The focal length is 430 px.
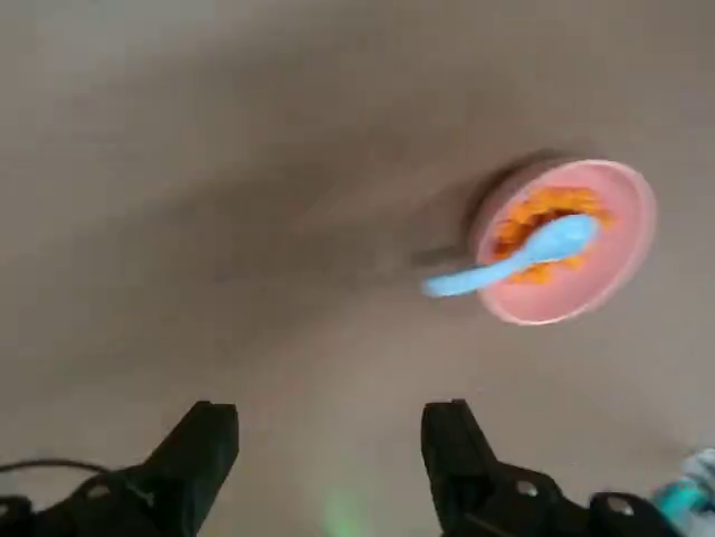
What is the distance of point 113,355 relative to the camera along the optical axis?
13.09 inches

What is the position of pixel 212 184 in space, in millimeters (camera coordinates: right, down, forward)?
(-98, -59, 284)

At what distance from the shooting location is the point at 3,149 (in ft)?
0.81

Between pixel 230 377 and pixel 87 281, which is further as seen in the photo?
pixel 230 377

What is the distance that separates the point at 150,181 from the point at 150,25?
8.9cm

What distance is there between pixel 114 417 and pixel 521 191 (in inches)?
14.52

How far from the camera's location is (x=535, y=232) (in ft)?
1.06

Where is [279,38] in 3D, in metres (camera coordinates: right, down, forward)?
(-0.047, -0.137, 0.251)

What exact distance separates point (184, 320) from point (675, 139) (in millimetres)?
425

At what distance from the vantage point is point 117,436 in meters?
0.38

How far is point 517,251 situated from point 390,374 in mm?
174

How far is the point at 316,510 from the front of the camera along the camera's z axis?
50.7 centimetres

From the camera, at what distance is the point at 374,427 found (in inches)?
17.92

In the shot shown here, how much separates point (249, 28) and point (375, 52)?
0.08 metres

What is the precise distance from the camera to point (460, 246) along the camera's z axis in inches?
14.17

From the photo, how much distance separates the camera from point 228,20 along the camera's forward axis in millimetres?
240

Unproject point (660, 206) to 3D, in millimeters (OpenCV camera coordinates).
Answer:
(274, -61, 392)

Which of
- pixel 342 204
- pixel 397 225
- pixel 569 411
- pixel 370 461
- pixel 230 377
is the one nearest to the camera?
pixel 342 204

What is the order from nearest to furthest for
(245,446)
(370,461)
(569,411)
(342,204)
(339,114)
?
(339,114), (342,204), (245,446), (370,461), (569,411)

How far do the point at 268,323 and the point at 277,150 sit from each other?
0.14 metres

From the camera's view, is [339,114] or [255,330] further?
[255,330]

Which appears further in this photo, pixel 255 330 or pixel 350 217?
pixel 255 330

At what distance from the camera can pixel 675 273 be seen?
0.45m
